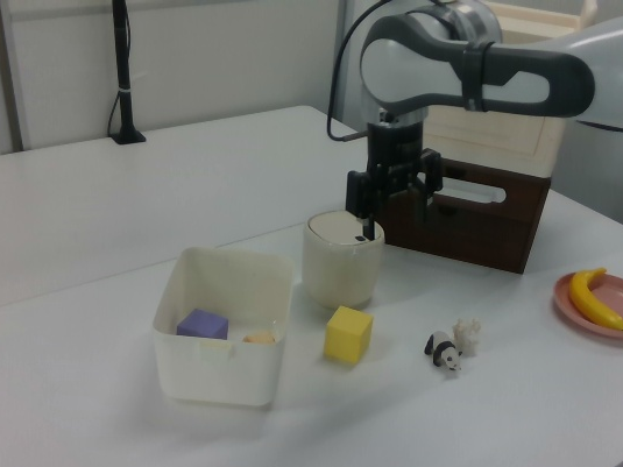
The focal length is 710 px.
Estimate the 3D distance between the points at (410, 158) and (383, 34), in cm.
22.0
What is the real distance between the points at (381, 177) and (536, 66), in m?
0.326
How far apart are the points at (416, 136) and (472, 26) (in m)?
0.177
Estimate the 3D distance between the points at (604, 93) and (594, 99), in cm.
1.0
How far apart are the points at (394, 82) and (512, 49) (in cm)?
12.6
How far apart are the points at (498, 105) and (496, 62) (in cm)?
4.2
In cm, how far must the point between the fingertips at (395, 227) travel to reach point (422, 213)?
4.5
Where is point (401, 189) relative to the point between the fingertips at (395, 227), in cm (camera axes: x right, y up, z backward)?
0.4, 5.0, 4.2
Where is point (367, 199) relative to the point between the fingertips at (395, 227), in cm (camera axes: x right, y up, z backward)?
-4.3, 3.6, 4.1
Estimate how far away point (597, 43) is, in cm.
64.7
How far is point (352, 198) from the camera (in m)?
0.972
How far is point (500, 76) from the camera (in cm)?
68.1
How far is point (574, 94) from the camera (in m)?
0.651
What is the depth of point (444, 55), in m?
0.708
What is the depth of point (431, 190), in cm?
102.0
